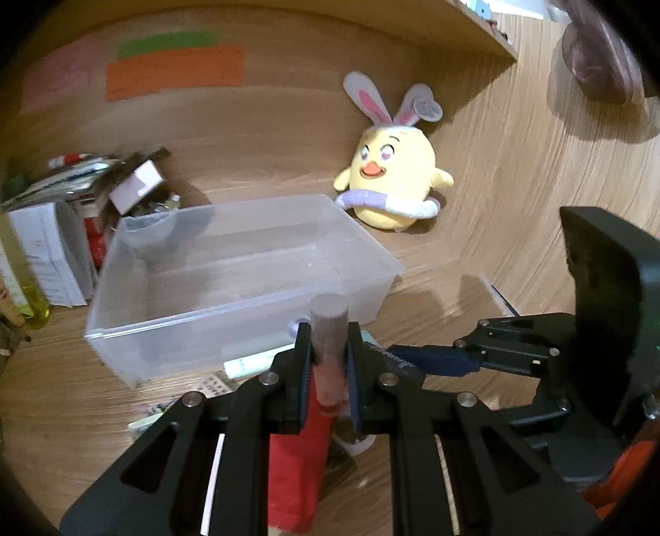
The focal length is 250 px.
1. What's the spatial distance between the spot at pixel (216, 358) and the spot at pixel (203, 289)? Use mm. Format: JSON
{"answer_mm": 100}
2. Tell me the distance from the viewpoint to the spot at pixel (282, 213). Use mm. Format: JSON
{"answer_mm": 314}
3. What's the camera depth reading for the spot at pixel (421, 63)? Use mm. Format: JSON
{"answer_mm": 349}
